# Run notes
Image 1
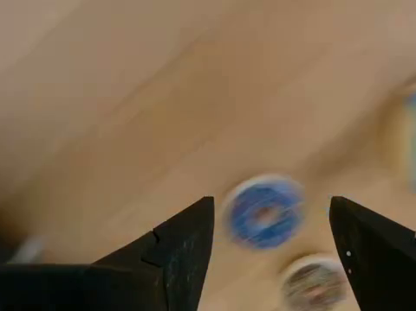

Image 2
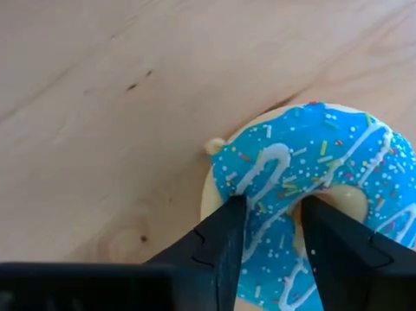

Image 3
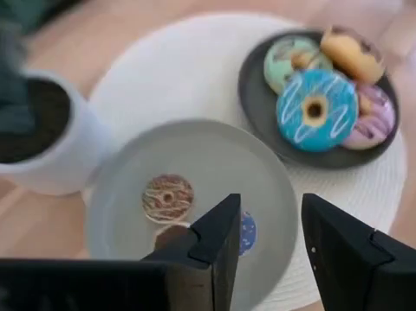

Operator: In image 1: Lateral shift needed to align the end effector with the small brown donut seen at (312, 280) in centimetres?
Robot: 4.4 centimeters to the right
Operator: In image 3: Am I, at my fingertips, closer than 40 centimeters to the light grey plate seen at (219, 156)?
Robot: Yes
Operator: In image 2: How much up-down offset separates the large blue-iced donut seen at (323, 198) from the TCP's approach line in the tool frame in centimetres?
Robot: 0.8 centimeters up
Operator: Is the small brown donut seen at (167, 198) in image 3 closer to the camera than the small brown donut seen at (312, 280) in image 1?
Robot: No
